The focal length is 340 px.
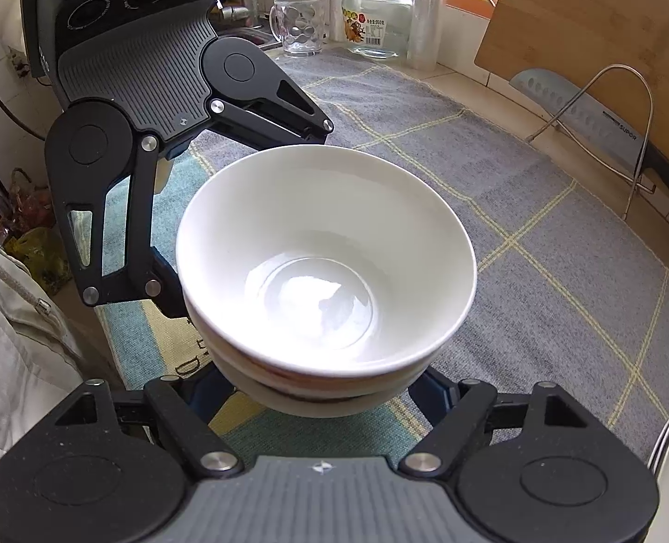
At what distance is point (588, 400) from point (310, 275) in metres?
0.196

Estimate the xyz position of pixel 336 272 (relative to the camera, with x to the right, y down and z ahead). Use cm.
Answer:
(0.1, 0.0, 15.0)

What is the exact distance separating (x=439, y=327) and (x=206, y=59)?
0.161 m

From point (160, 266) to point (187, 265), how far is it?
48 mm

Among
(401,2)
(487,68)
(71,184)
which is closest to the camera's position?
(71,184)

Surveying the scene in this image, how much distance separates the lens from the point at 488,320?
0.664ft

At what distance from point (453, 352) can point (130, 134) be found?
202 mm

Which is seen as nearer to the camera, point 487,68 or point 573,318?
point 573,318

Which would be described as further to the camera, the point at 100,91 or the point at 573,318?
the point at 573,318

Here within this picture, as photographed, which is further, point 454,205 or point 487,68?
point 487,68

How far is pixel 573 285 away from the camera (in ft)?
0.725

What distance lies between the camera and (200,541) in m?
0.034

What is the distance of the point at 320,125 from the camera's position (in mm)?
187

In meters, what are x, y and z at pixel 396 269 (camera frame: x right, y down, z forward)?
(0.026, -0.001, 0.144)

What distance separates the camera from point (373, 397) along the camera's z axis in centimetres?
9.8

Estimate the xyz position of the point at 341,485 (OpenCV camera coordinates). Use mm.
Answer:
(2, 35, 49)

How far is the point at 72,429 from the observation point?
5.3 cm

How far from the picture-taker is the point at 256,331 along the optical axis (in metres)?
0.125

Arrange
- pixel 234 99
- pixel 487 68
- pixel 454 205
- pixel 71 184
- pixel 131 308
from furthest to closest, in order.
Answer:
pixel 487 68 → pixel 454 205 → pixel 131 308 → pixel 234 99 → pixel 71 184

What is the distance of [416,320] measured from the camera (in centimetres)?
12.7

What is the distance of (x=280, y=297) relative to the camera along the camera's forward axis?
5.46 inches

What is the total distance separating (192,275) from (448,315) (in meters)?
0.082
